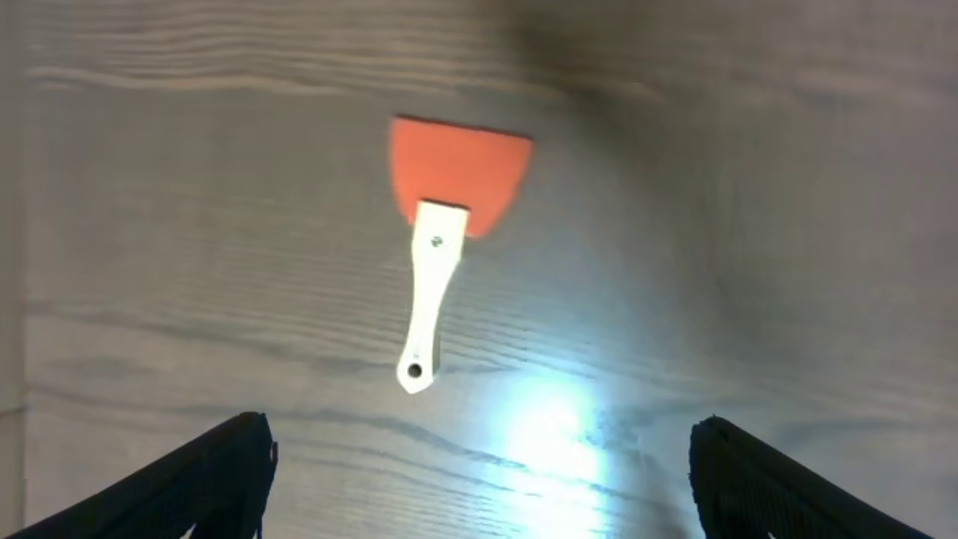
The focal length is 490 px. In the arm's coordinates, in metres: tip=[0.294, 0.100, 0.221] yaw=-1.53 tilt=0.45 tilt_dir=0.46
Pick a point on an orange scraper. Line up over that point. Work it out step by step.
Orange scraper: at (460, 165)
Spot straight below the gripper: (549, 305)
Gap right in the picture ≈ -0.060 m
Gap up in the picture ≈ 0.092 m
Picture right, in the arm's axes = (cos(yaw), sin(yaw)) = (cos(-1.53), sin(-1.53)) = (0.041, -0.999)
Picture up, in the arm's axes = (-sin(yaw), cos(yaw)) = (0.999, 0.041)
Move = gap right · picture right + gap up · picture up = -0.060 · (0.041, -0.999) + 0.092 · (0.999, 0.041) = (0.089, 0.064) m
Goal = tip + move = (0.294, 0.100) + (0.089, 0.064) = (0.383, 0.164) m
Length of the move = √(0.089² + 0.064²) = 0.110 m
Lined up already (within 0.02 m)? 0.110 ≥ 0.02, so no
